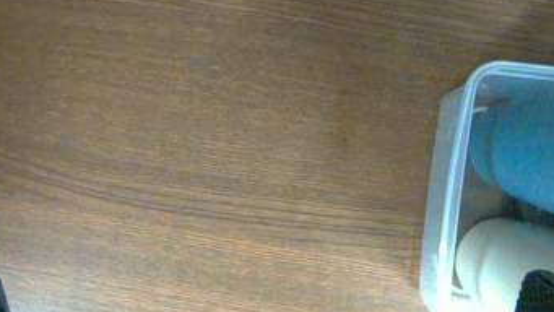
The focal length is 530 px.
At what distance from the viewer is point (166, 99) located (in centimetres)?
42.1

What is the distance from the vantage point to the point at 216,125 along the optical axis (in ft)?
1.381

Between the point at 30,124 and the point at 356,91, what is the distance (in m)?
0.265

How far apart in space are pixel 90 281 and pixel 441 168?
28.7 centimetres

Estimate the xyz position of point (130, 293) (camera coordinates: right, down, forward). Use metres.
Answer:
(-0.116, 0.108, 0.426)

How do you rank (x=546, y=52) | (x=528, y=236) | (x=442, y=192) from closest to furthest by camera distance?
(x=528, y=236) → (x=442, y=192) → (x=546, y=52)

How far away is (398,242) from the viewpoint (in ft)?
1.377

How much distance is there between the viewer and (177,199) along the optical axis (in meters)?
0.423

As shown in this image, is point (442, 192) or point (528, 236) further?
point (442, 192)

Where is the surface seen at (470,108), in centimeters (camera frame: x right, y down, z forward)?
(12.1, -3.0, 33.0)

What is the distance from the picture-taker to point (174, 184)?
423 mm

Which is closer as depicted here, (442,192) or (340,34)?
(442,192)

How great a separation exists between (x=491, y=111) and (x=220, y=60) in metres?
0.208

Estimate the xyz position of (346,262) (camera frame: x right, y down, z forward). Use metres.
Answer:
(0.054, 0.082, 0.421)

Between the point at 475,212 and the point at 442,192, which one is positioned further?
the point at 475,212

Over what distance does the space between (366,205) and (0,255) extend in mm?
296

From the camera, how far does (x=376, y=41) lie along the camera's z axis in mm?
416

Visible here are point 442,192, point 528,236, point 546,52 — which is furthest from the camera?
point 546,52

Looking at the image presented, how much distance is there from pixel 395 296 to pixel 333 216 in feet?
0.255

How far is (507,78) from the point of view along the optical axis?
329mm

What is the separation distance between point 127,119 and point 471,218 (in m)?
0.282

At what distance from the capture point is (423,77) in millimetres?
416

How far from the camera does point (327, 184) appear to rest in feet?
1.378
